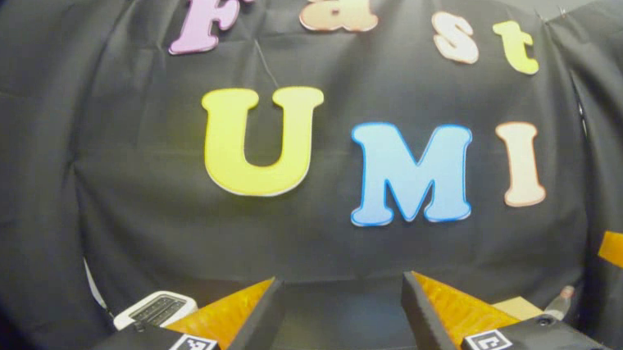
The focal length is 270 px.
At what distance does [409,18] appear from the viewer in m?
0.735

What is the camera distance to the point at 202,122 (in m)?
0.728

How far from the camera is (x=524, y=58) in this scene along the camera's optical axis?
71.6 cm

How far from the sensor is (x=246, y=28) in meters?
0.746

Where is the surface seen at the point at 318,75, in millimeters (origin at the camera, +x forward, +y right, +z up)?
(737, 16, 341)

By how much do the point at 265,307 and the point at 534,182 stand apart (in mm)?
975

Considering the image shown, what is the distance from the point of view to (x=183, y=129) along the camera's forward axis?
72.1 centimetres

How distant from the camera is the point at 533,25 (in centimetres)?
71.1

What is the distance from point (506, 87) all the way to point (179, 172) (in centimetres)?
116.2

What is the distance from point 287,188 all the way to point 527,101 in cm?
95.5

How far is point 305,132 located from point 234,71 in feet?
1.071

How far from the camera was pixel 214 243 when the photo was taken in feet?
2.309

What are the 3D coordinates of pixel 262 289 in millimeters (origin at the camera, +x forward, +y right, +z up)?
(133, -29, -73)

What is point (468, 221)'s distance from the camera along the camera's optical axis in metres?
0.699
